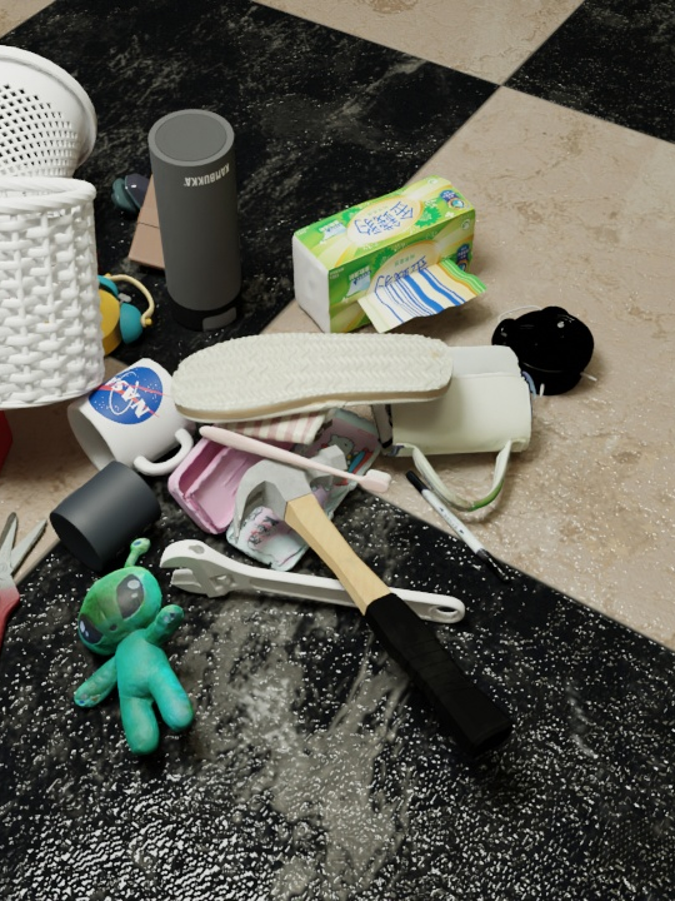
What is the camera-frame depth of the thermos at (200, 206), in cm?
119.3
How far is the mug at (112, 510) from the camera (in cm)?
108.1
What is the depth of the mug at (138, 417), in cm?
112.0
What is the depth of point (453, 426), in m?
1.070
